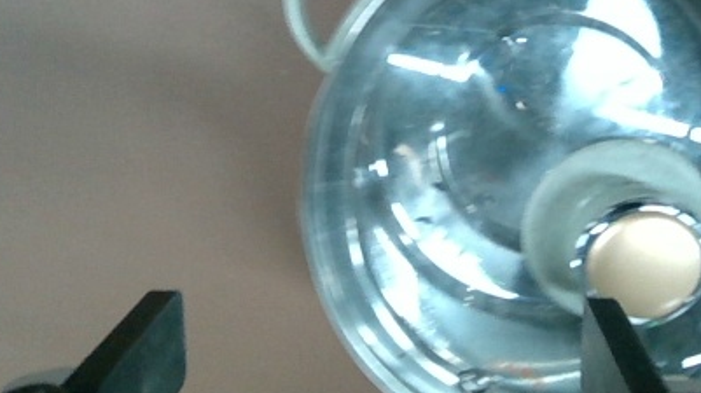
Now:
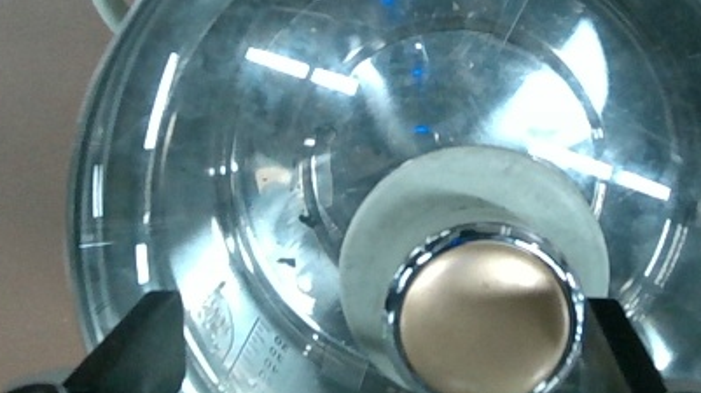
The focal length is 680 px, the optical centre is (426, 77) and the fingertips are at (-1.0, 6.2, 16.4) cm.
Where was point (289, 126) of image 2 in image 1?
[421, 115]
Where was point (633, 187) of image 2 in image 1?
out of view
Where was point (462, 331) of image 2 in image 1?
[635, 272]
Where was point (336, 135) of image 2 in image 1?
[458, 118]
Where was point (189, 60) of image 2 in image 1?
[372, 82]
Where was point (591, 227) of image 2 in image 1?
out of view
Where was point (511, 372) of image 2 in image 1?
[668, 295]
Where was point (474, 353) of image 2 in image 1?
[644, 285]
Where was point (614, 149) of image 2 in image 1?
[681, 112]
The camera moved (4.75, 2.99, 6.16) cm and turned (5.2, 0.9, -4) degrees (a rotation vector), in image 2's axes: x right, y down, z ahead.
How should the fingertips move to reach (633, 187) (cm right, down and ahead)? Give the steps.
Same point in image 1: out of view, so can't triangulate
Estimated depth ≈ 28.6 cm
Right of the camera = (x − centre x) × depth / focal length = (633 − 426) × 28.6 / 680 = 8.7 cm
Down from the camera = (y − centre y) × depth / focal length = (187 − 77) × 28.6 / 680 = 4.6 cm
From the fingertips = (right, down, depth) − fingertips = (8.7, 4.6, 28.6) − (-1.0, 6.2, 16.4) = (9.7, -1.6, 12.2) cm
Between the fingers? no
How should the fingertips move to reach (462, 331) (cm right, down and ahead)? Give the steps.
Same point in image 1: (635, 272)
Lens distortion: small
Without the rotation = (635, 272) rotated by (-5.2, -0.9, 4) degrees = (613, 354)
Shift in x = 613 − 462 = 151 px
Pixels from centre = 613 − 426 = 187 px
Depth = (focal length × move right − pixels from centre × move ahead) / shift = (680 × 4.75 − 187 × 6.16) / 151 = (3230 − 1151.92) / 151 = 2078.08 / 151 = 13.8 cm
Right of the camera = (x − centre x) × depth / focal length = (462 − 426) × 13.8 / 680 = 0.7 cm
Down from the camera = (y − centre y) × depth / focal length = (331 − 77) × 13.8 / 680 = 5.2 cm
From the fingertips = (right, down, depth) − fingertips = (0.7, 5.2, 13.8) − (-1.0, 6.2, 16.4) = (1.7, -1.0, -2.6) cm
Between the fingers? maybe
